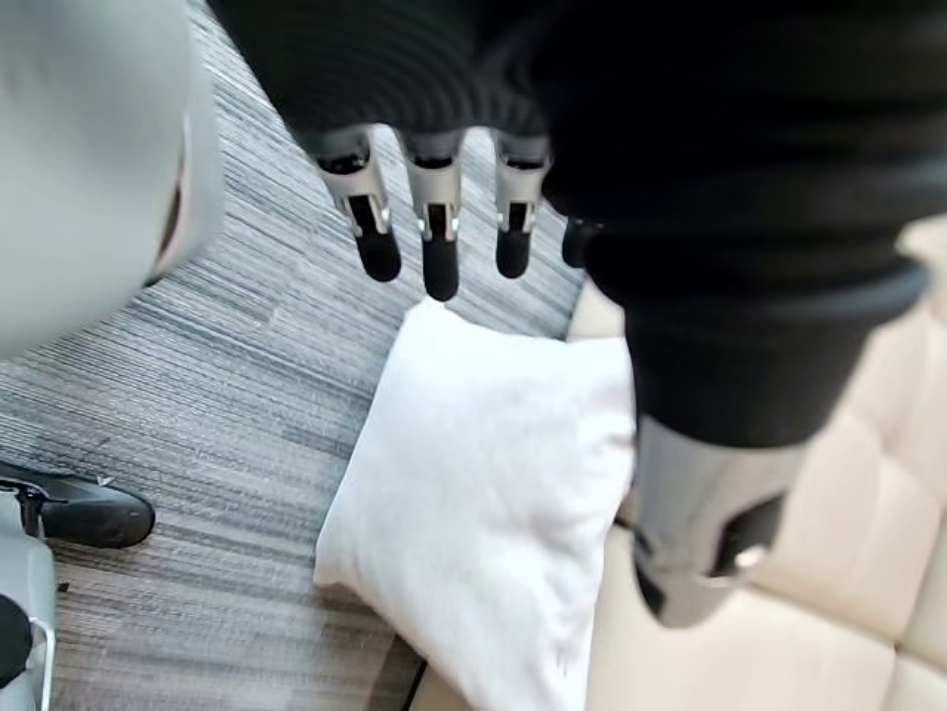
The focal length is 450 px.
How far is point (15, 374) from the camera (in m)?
0.440
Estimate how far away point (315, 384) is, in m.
0.580
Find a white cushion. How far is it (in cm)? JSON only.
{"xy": [481, 496], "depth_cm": 41.2}
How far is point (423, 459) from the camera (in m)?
0.463
